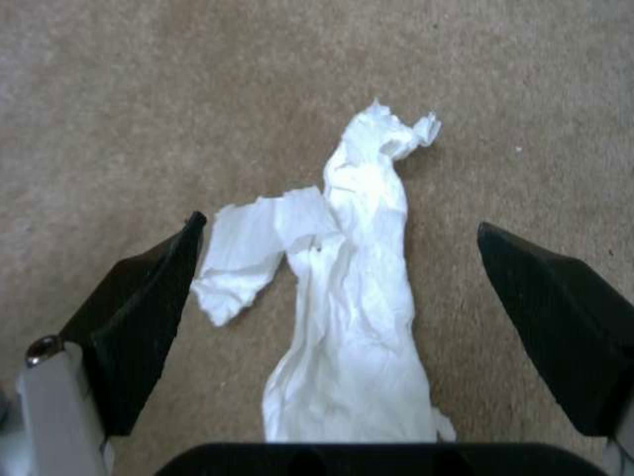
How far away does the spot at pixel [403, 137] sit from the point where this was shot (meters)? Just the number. 0.209
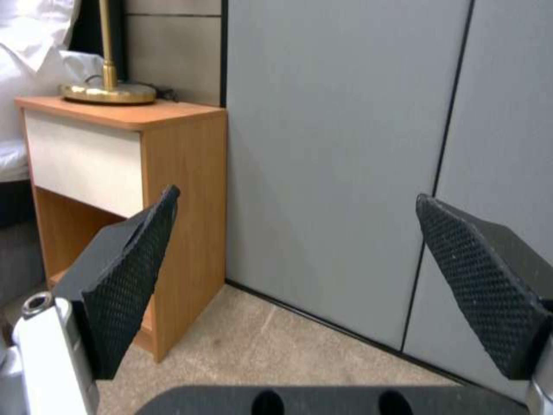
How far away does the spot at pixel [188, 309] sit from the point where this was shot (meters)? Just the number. 0.731
